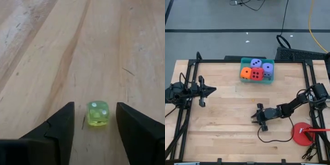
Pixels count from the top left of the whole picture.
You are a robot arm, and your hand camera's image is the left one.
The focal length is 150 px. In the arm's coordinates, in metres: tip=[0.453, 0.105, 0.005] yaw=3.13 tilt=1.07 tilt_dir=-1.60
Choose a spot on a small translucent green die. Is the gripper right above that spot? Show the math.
Small translucent green die: pixel (97, 113)
Going straight down, the gripper lands at: (94, 108)
Gap right in the image ≈ 0.001 m
Gap up in the image ≈ -0.007 m
Image right, in the arm's axes = (cos(yaw), sin(yaw)) = (cos(3.13), sin(3.13)) = (-1.000, 0.012)
Image up, in the arm's axes = (-sin(yaw), cos(yaw)) = (-0.012, -1.000)
Move = gap right · image right + gap up · image up = 0.001 · (-1.000, 0.012) + (-0.007) · (-0.012, -1.000) = (-0.001, 0.007) m
Target = tip + move = (0.453, 0.105) + (-0.001, 0.007) = (0.452, 0.112) m
Length of the move = √((-0.001)² + 0.007²) = 0.007 m
Lined up (within 0.02 m)? 0.007 < 0.02, so yes
